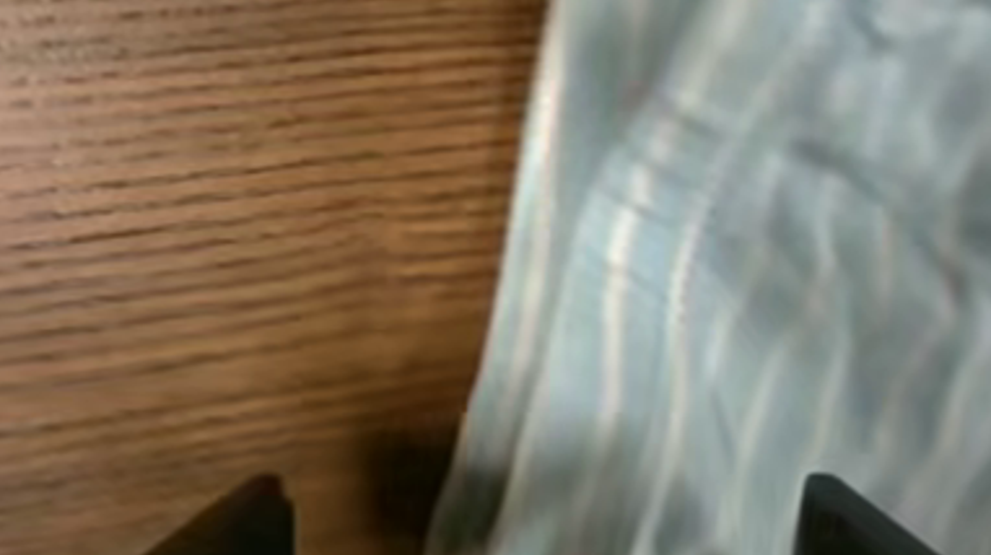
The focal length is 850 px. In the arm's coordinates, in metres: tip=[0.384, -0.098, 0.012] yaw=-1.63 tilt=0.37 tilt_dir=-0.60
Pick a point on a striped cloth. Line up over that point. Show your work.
Striped cloth: pixel (945, 226)
Going straight down, the gripper lands at: (510, 429)
Gap right in the image ≈ 0.066 m
Gap up in the image ≈ 0.028 m
Image right, in the arm's axes = (cos(yaw), sin(yaw)) = (cos(-1.63), sin(-1.63)) = (-0.059, -0.998)
Image up, in the arm's axes = (-sin(yaw), cos(yaw)) = (0.998, -0.059)
Move = gap right × image right + gap up × image up = 0.066 × (-0.059, -0.998) + 0.028 × (0.998, -0.059) = (0.024, -0.068) m
New position = tip + move = (0.384, -0.098) + (0.024, -0.068) = (0.408, -0.166) m
Length of the move = √(0.024² + (-0.068)²) = 0.072 m
Already lined up (within 0.02 m)? 0.072 ≥ 0.02, so no
